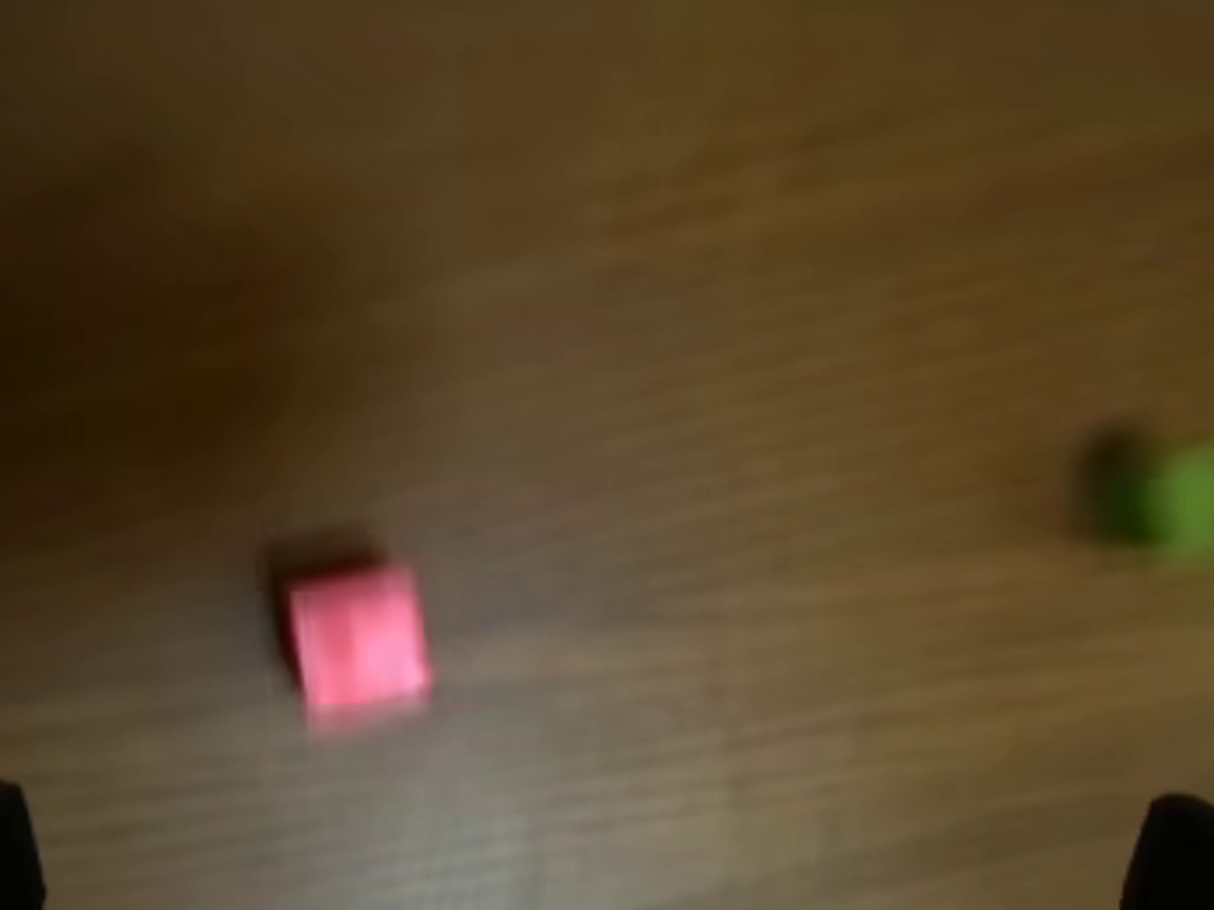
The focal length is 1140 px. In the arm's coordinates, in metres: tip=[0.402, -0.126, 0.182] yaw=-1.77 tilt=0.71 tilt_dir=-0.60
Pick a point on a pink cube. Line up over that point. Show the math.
Pink cube: at (358, 638)
Where the gripper would land: (335, 717)
Gap right in the image ≈ 0.003 m
Gap up in the image ≈ 0.018 m
Image right, in the arm's axes = (cos(yaw), sin(yaw)) = (cos(-1.77), sin(-1.77)) = (-0.198, -0.980)
Image up, in the arm's axes = (-sin(yaw), cos(yaw)) = (0.980, -0.198)
Move = gap right × image right + gap up × image up = 0.003 × (-0.198, -0.980) + 0.018 × (0.980, -0.198) = (0.017, -0.007) m
New position = tip + move = (0.402, -0.126) + (0.017, -0.007) = (0.419, -0.133) m
Length of the move = √(0.017² + (-0.007)²) = 0.018 m
Already lined up (within 0.02 m)? 0.018 < 0.02, so yes
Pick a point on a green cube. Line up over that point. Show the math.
Green cube: at (1166, 491)
Where the gripper would land: (335, 717)
Gap right in the image ≈ 0.239 m
Gap up in the image ≈ 0.069 m
Image right, in the arm's axes = (cos(yaw), sin(yaw)) = (cos(-1.77), sin(-1.77)) = (-0.198, -0.980)
Image up, in the arm's axes = (-sin(yaw), cos(yaw)) = (0.980, -0.198)
Move = gap right × image right + gap up × image up = 0.239 × (-0.198, -0.980) + 0.069 × (0.980, -0.198) = (0.020, -0.248) m
New position = tip + move = (0.402, -0.126) + (0.020, -0.248) = (0.422, -0.374) m
Length of the move = √(0.020² + (-0.248)²) = 0.249 m
Already lined up (within 0.02 m)? 0.249 ≥ 0.02, so no
